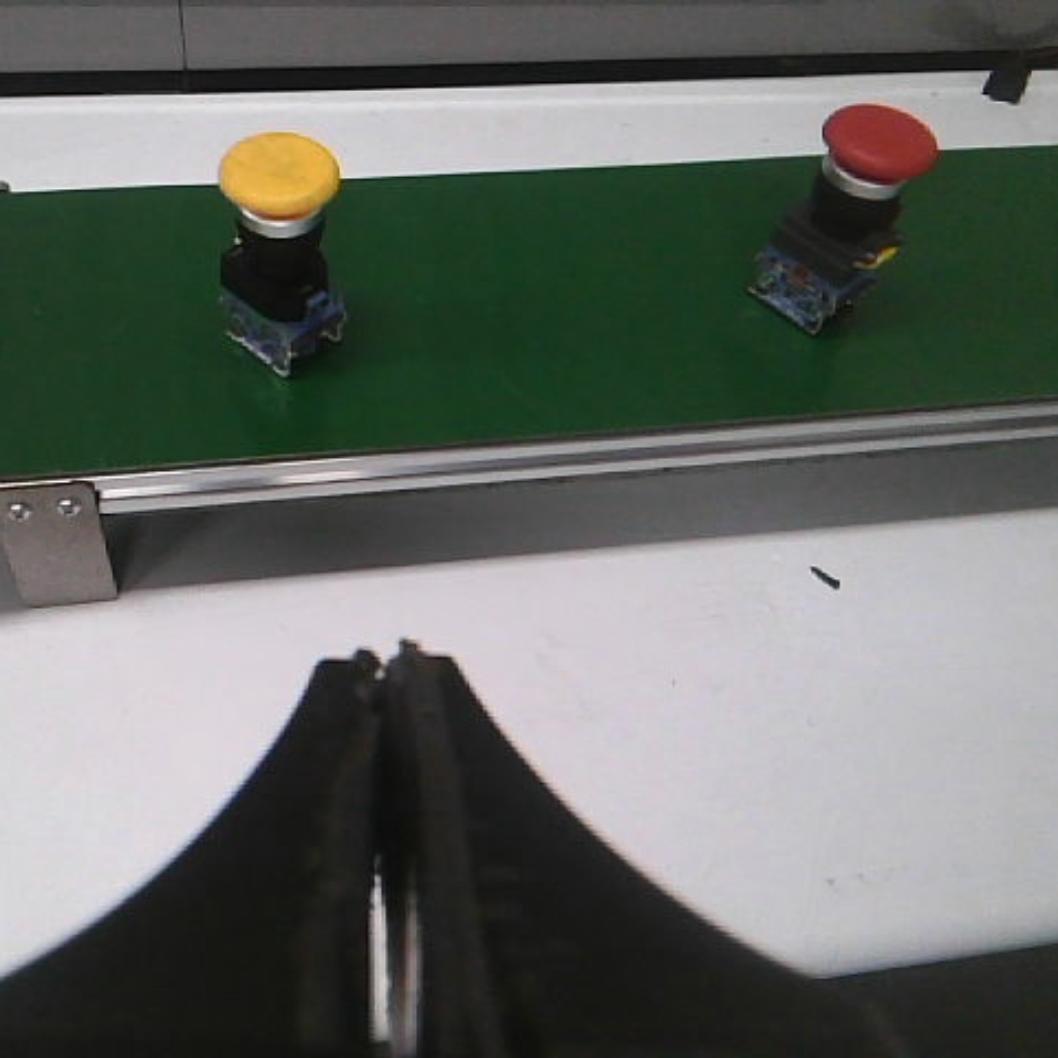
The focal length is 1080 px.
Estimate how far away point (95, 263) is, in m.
0.42
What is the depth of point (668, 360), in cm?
40.5
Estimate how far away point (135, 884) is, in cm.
34.7
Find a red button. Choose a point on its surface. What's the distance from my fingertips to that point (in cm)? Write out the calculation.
Where the fingertips would meet: at (379, 793), depth ≈ 11.6 cm
Red button: at (882, 144), depth ≈ 37.5 cm
Ahead = object depth - fingertip depth = 37.5 - 11.6 = 25.9 cm
Right of the fingertips ≈ 17.1 cm
Down from the fingertips ≈ -14.9 cm
Distance = √(ahead² + right² + down²) = √(25.9² + 17.1² + (-14.9)²) = 34.4 cm
